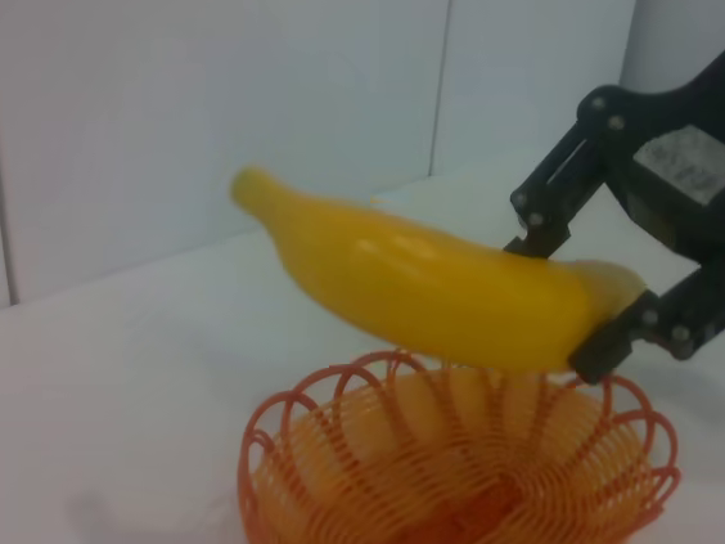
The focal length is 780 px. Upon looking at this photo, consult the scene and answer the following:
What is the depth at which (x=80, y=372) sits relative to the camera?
39.2cm

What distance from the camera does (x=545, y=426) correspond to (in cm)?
32.9

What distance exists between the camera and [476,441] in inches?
12.92

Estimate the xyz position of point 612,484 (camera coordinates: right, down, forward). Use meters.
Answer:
(0.095, 0.081, 0.302)

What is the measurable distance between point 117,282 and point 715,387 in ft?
1.13

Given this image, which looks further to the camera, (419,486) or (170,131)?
(170,131)

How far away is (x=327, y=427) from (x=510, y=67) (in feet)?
1.69

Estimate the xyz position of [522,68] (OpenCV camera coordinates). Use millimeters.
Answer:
(151, -192, 742)

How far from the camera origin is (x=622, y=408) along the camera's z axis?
390 millimetres

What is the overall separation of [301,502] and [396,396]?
0.06 meters

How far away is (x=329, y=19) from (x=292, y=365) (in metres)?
0.25

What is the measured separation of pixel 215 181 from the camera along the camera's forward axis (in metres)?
0.51

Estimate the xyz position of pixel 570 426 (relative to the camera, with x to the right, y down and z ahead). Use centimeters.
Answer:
(8.6, 6.4, 32.7)

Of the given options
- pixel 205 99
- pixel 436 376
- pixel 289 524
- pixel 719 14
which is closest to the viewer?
pixel 289 524

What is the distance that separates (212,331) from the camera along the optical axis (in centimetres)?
43.5

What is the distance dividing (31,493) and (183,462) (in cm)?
5.9

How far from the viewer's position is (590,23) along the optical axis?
803 mm

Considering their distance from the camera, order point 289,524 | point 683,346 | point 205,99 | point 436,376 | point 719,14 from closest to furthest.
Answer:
point 683,346
point 289,524
point 436,376
point 205,99
point 719,14

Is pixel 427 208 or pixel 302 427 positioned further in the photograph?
pixel 427 208

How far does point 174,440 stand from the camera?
1.142ft

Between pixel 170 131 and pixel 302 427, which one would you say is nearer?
pixel 302 427

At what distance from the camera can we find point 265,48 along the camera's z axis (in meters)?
0.50

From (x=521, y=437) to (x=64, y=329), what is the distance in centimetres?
25.0
